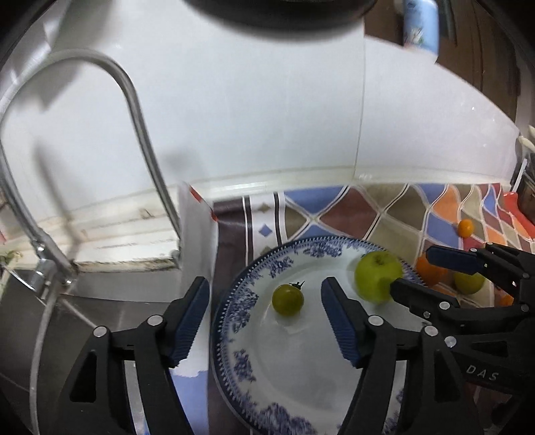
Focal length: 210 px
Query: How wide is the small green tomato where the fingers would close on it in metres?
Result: 0.029 m
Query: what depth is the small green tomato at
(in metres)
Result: 0.167 m
